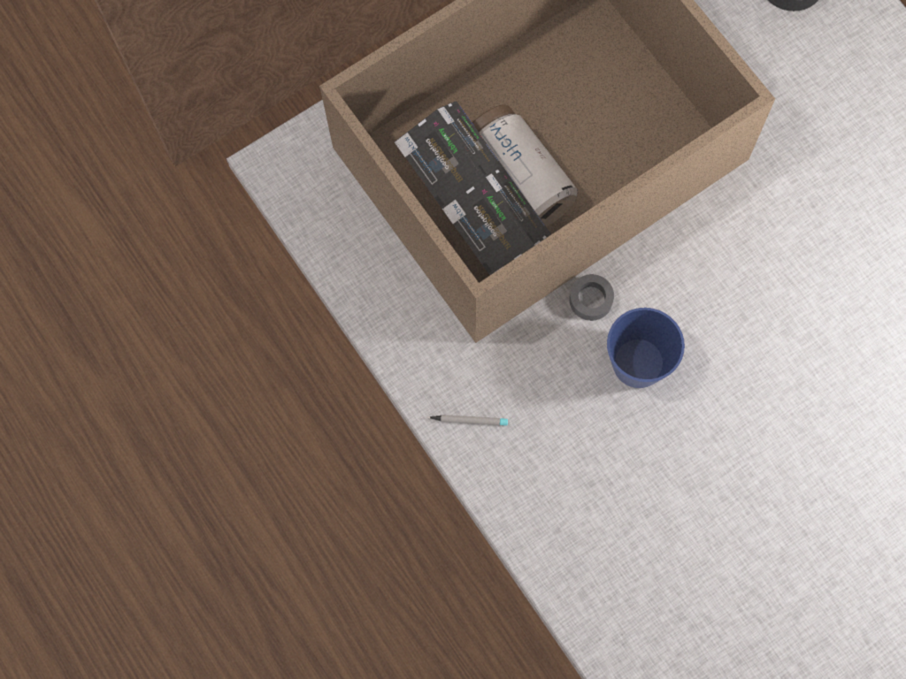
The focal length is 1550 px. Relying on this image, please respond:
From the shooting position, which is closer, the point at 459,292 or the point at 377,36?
the point at 459,292

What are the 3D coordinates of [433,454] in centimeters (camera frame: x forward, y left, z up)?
(175.8, 2.2, -13.1)

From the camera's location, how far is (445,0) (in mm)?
2701

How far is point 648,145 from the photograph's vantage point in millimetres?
1859

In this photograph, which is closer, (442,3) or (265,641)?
(265,641)

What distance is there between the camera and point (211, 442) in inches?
97.86

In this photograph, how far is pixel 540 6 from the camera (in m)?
1.857

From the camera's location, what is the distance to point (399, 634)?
2.396 m

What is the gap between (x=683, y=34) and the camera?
5.828 ft

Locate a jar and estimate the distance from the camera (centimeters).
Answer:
(527, 163), 176.9 centimeters

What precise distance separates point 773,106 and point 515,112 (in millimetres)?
313

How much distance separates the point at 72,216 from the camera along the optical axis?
259.8cm

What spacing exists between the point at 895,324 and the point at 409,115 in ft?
2.055

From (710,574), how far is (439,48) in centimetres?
67.1

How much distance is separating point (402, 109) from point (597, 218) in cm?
33.1

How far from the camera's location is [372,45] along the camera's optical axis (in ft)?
8.795

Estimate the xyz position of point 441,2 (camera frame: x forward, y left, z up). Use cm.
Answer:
(269.7, 2.1, 58.8)

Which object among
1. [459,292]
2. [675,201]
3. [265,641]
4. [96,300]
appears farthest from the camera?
[96,300]

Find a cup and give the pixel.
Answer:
[644, 347]
